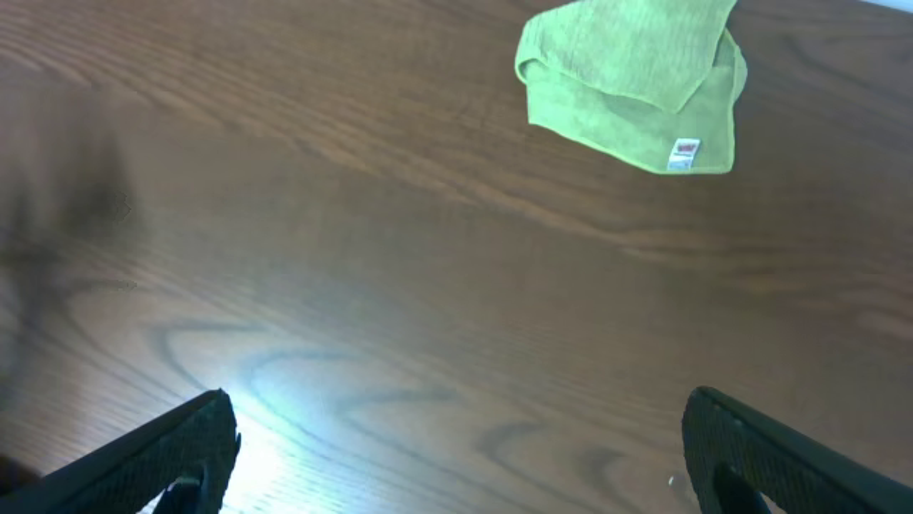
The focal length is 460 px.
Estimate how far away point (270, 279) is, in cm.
45.6
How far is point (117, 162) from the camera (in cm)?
48.3
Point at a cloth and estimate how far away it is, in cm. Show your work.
Location: (632, 70)
Edge pixels: (527, 87), (742, 87)
Apparent size = 742 - 527 = 215 px
Actual size ~ 21.0 cm
Distance from the camera = focal length * actual size / apparent size = 460 * 21.0 / 215 = 44.9 cm
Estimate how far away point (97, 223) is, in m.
0.471
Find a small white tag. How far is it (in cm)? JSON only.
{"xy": [686, 147], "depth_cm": 45.5}
